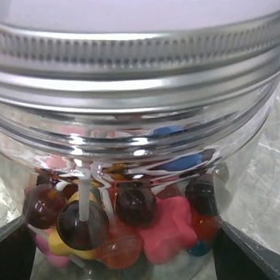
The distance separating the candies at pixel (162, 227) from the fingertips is 5.9cm.
